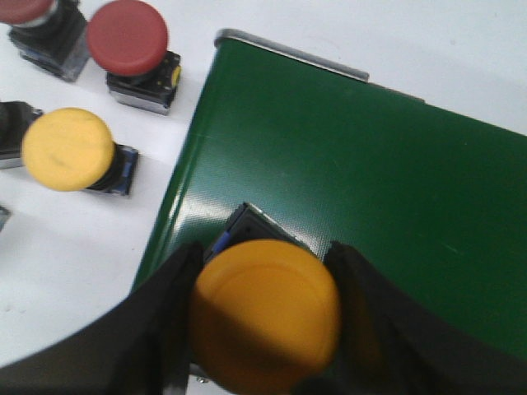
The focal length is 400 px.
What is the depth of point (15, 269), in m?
0.239
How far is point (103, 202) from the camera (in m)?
0.249
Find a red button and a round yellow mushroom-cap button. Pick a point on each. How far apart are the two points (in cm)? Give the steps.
Red button: pixel (127, 29), depth ≈ 19.1 cm
Round yellow mushroom-cap button: pixel (68, 147), depth ≈ 17.9 cm
Gap in the image plane ≈ 6.1 cm
Depth gap = 19.1 - 17.9 = 1.2 cm
Total distance = sqrt(gap in the image plane^2 + depth gap^2) = sqrt(6.1^2 + 1.2^2) = 6.2 cm
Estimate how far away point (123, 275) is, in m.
0.245
